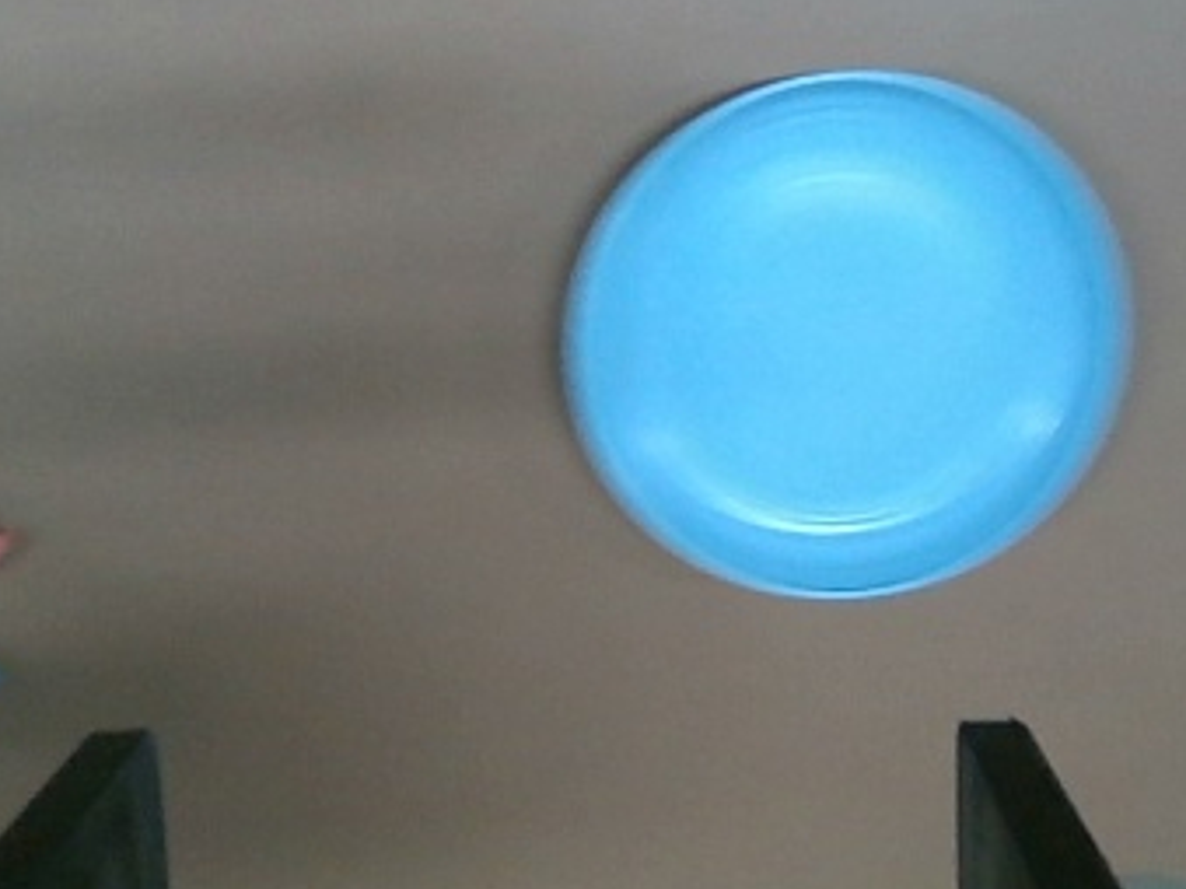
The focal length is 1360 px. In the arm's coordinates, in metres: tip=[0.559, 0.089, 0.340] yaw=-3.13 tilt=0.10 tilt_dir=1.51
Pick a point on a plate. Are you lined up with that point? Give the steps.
Plate: pixel (858, 330)
Spot straight below the gripper: (618, 218)
Offset right in the picture ≈ 0.088 m
Offset up in the picture ≈ -0.044 m
Picture right, in the arm's axes = (cos(yaw), sin(yaw)) = (cos(-3.13), sin(-3.13)) = (-1.000, -0.012)
Picture up, in the arm's axes = (-sin(yaw), cos(yaw)) = (0.012, -1.000)
Move = offset right × picture right + offset up × picture up = 0.088 × (-1.000, -0.012) + (-0.044) × (0.012, -1.000) = (-0.089, 0.043) m
Target = tip + move = (0.559, 0.089) + (-0.089, 0.043) = (0.470, 0.132) m
Length of the move = √((-0.089)² + 0.043²) = 0.099 m
Lined up (within 0.02 m)? 0.099 ≥ 0.02, so no
